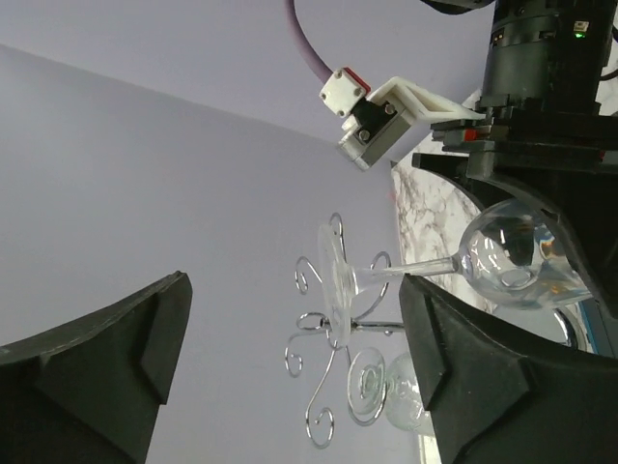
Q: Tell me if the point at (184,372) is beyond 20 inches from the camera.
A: Yep.
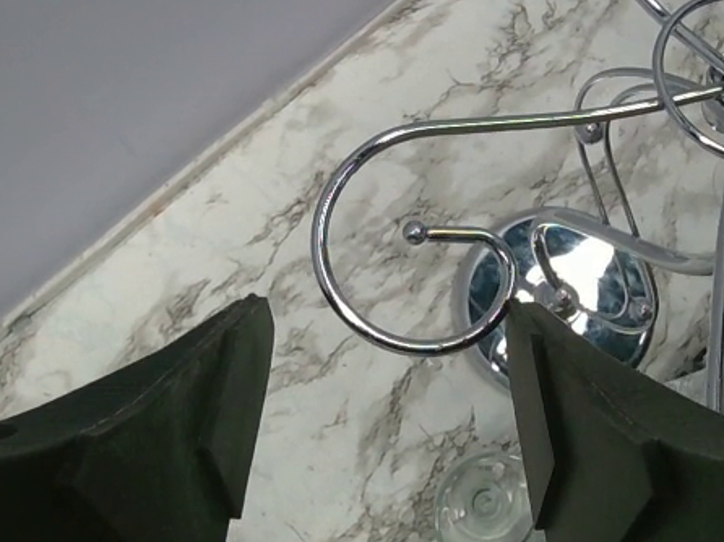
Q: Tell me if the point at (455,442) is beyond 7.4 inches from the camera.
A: Yep.
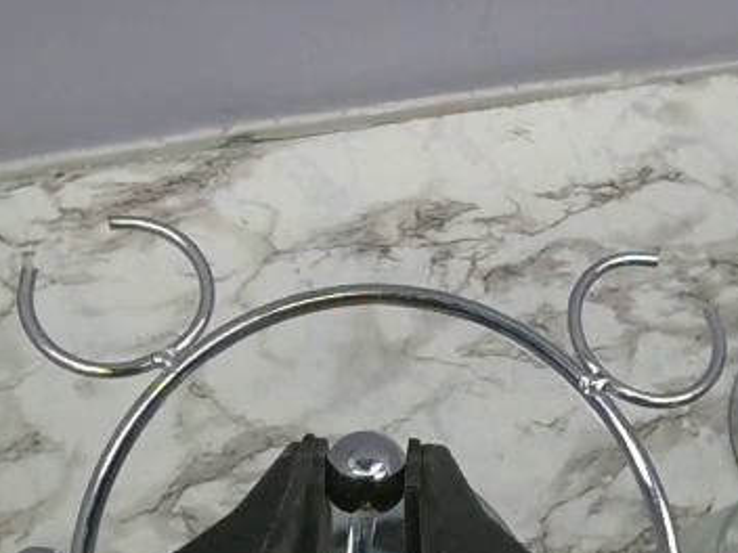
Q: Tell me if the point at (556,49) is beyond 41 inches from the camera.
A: Nope.
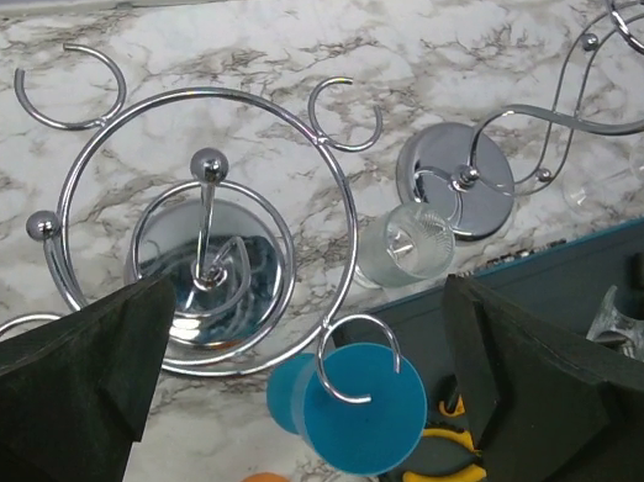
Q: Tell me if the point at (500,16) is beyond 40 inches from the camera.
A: Nope.
